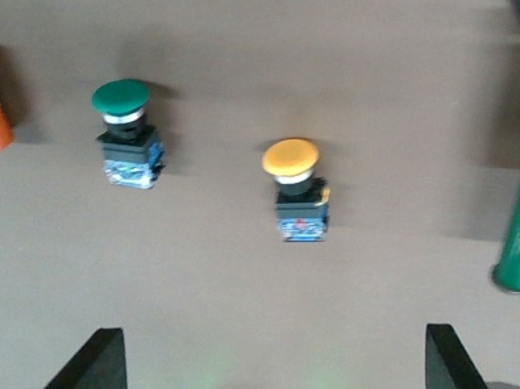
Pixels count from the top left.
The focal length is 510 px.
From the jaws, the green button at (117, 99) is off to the left as seen in the photo.
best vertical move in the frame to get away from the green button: down
